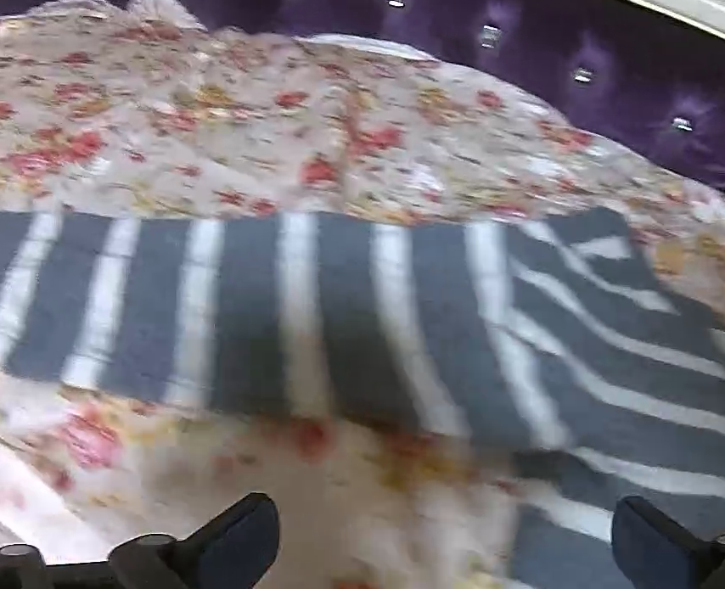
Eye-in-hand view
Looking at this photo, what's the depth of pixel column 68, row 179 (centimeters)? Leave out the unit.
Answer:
29.2
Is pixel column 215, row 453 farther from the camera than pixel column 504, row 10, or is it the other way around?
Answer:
pixel column 504, row 10
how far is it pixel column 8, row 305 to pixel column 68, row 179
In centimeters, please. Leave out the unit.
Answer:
8.8
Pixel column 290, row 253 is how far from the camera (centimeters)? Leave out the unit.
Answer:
26.2
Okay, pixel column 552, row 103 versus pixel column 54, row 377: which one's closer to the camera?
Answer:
pixel column 54, row 377
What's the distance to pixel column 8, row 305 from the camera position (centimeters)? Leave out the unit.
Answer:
22.8
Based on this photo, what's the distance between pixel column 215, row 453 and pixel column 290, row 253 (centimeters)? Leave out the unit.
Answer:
9.2
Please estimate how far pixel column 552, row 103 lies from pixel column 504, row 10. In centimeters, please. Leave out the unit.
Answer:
9.7
